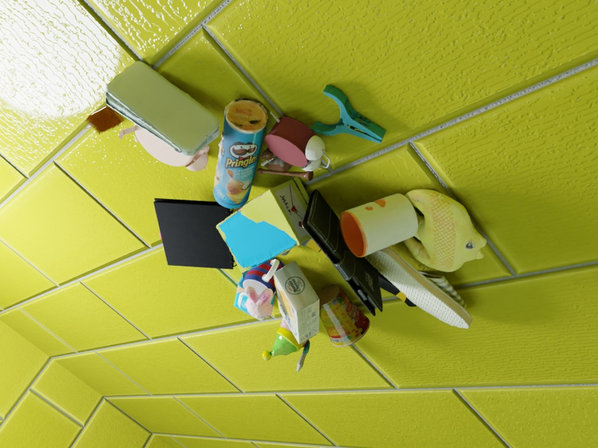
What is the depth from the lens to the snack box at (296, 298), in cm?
126.0
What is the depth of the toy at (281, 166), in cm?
101.8
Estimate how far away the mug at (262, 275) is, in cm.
128.1
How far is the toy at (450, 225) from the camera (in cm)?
96.7
